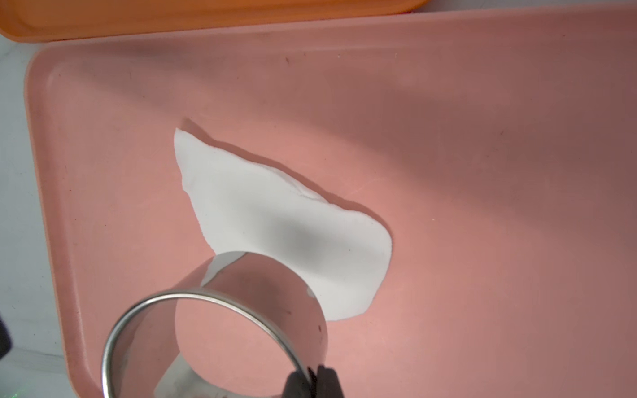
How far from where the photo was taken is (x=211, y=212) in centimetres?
19.2

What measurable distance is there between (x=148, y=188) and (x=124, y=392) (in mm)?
134

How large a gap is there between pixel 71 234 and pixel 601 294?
33.9 centimetres

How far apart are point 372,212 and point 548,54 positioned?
0.326ft

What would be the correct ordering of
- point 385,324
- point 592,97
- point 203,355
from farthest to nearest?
point 203,355 > point 385,324 > point 592,97

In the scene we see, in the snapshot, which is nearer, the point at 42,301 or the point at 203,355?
the point at 203,355

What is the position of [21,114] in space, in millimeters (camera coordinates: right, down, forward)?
(-228, -60, 229)

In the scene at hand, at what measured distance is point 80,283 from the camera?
0.237 meters

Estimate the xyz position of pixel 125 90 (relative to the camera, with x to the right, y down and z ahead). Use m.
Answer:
(-0.126, -0.065, 0.198)

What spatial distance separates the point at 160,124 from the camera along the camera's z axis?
0.194m

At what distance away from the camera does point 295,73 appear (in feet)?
0.542

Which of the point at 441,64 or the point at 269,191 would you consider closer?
the point at 441,64

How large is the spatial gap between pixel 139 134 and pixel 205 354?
0.491ft

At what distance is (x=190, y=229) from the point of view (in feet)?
0.654

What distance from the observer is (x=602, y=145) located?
0.435 ft

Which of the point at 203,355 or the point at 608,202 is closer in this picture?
the point at 608,202

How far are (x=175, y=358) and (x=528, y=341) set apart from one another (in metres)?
0.169

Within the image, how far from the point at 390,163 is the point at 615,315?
0.400 feet

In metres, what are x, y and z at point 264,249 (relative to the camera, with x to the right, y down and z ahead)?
(-0.034, 0.030, 0.185)

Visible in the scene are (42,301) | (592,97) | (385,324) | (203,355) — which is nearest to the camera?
(592,97)

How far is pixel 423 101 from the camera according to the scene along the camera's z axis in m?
0.150

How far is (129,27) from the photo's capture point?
18.9 centimetres

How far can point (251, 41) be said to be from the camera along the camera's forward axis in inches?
6.68
